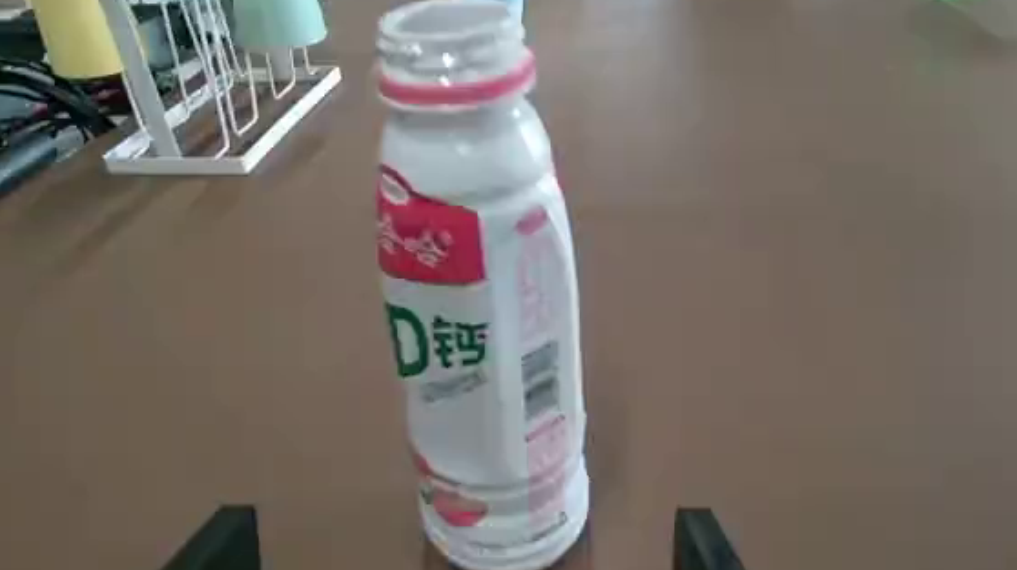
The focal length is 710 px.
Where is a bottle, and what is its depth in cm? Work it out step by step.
Position in the image: (472, 297)
Endpoints: (382, 300), (576, 274)
Size in pixels = √((576 − 382)² + (300 − 274)²) = 196 px
Real size ≈ 5.7 cm
Depth = focal length × real size / size in pixels = 710 × 5.7 / 196 = 20.6 cm
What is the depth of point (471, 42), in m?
0.173
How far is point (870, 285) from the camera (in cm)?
39.8
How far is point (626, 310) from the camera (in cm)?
39.5
